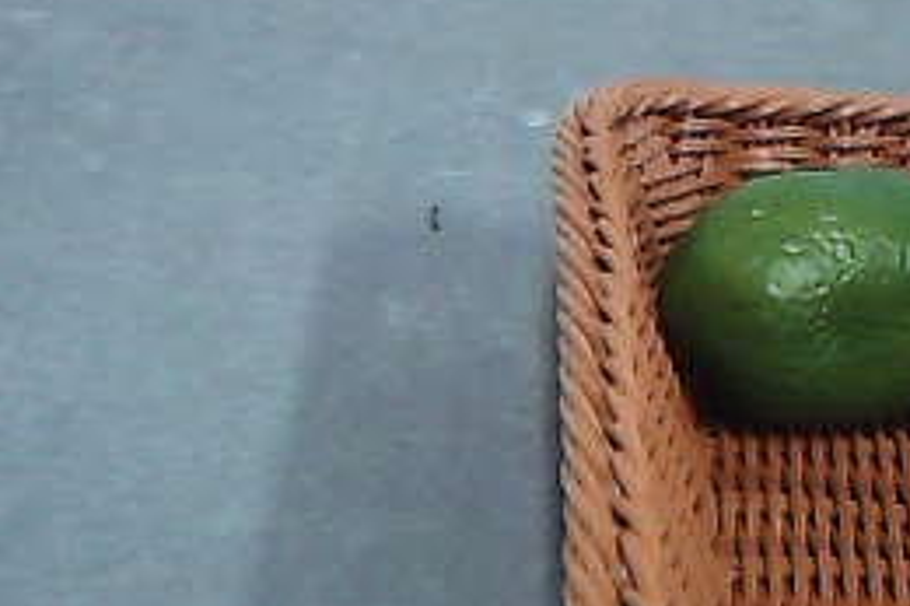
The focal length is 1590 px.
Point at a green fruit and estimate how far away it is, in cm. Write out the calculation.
Position in the image: (824, 299)
Endpoints: (826, 169), (826, 425)
Size in pixels = 425 − 169 = 256 px
Physical size ≈ 5.7 cm
Depth = focal length × physical size ÷ size in pixels = 1590 × 5.7 ÷ 256 = 35.4 cm
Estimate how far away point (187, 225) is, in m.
0.447
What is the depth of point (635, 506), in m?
0.246
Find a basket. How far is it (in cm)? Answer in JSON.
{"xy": [747, 565], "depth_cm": 32.4}
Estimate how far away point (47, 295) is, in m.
0.407
